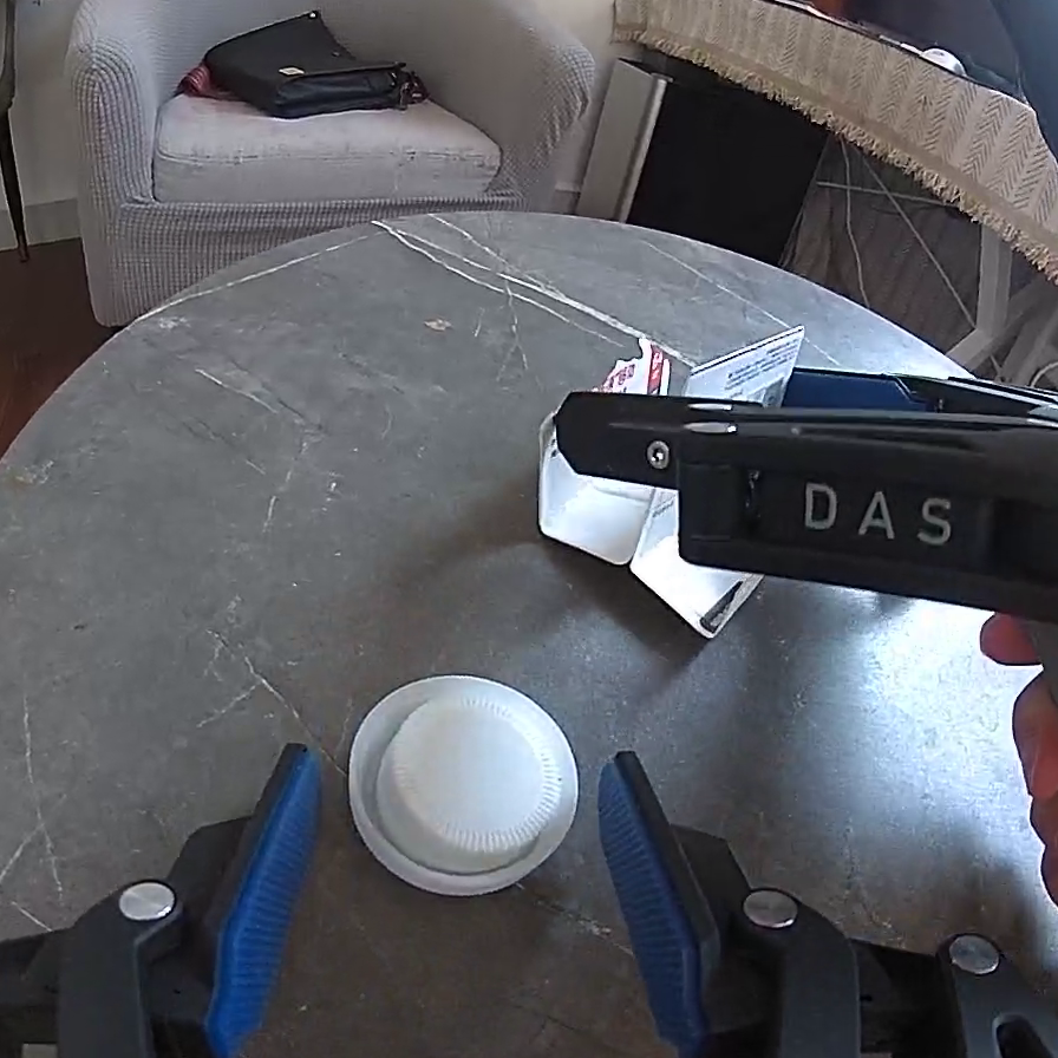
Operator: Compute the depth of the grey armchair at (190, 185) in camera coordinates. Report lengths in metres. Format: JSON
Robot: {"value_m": 0.785}
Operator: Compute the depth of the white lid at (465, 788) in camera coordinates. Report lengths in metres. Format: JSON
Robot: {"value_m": 0.121}
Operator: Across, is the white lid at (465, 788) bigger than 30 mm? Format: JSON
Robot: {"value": true}
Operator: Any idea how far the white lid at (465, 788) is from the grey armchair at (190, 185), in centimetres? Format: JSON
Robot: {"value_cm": 92.2}
